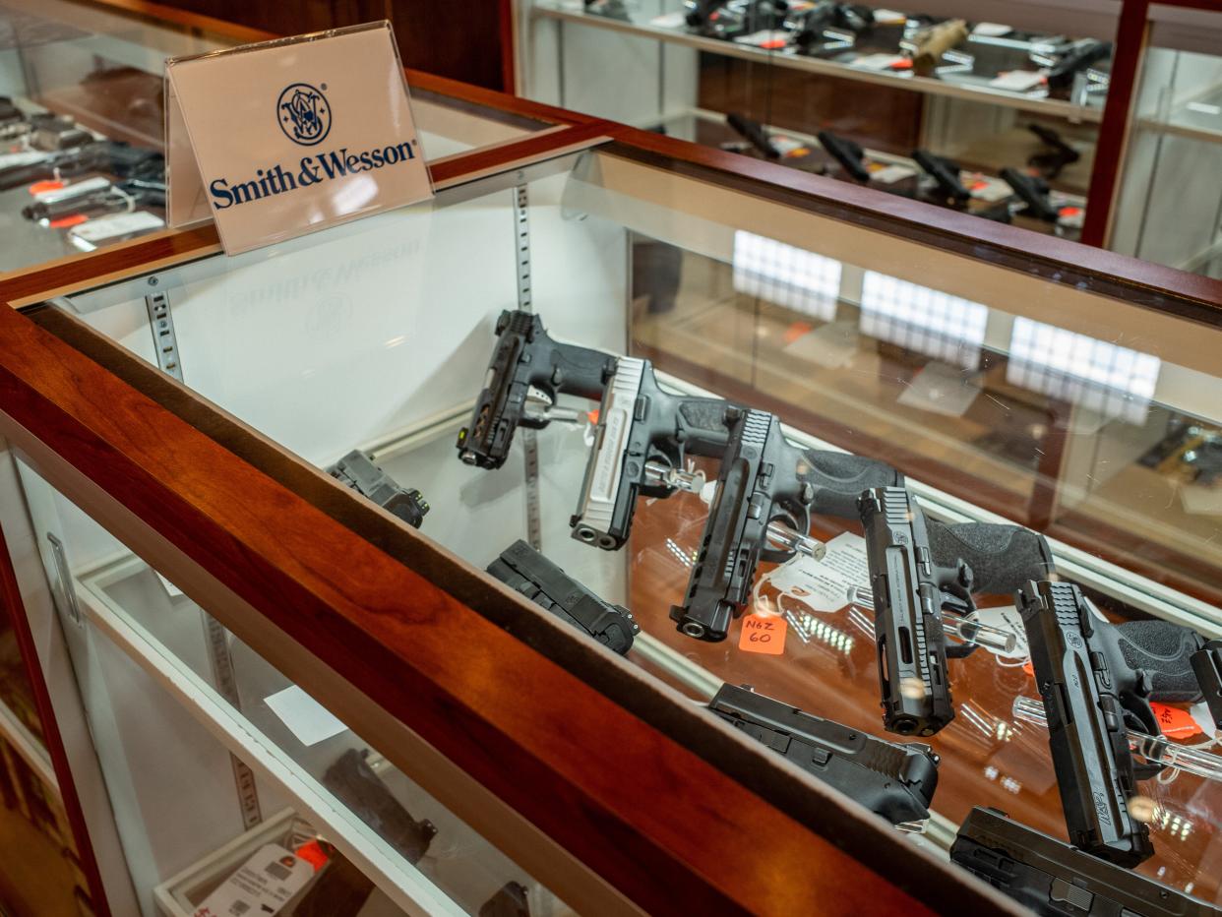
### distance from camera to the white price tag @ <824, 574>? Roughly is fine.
~44 inches.

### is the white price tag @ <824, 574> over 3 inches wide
No.

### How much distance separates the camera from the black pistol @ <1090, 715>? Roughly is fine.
~38 inches.

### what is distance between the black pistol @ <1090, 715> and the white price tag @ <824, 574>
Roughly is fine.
~8 inches.

